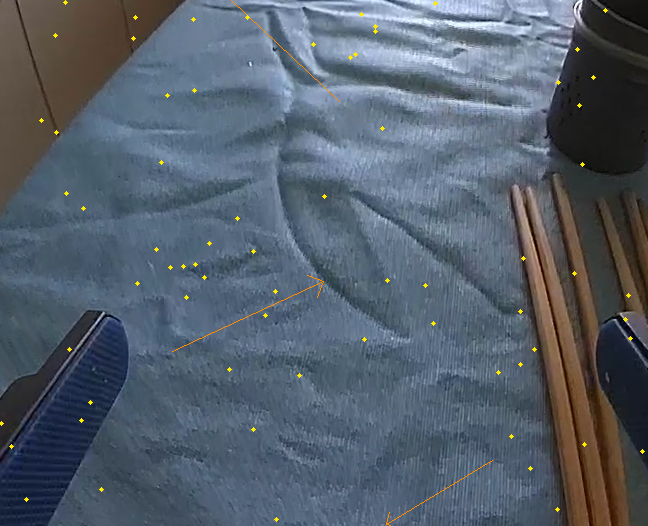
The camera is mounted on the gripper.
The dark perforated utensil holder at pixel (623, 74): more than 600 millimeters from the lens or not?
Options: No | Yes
No
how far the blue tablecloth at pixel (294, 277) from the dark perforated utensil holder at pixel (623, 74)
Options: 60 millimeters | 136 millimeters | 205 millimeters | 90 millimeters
205 millimeters
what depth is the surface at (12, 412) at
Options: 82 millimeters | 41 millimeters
82 millimeters
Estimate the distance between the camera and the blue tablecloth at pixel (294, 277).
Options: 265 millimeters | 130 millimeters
265 millimeters
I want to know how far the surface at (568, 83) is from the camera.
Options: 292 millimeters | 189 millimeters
292 millimeters
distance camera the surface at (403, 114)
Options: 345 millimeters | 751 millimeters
345 millimeters
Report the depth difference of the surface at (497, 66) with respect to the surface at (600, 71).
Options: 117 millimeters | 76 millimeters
117 millimeters
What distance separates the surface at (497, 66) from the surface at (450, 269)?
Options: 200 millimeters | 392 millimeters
200 millimeters
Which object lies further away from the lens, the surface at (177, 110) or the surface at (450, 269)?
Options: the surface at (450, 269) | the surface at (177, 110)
the surface at (177, 110)
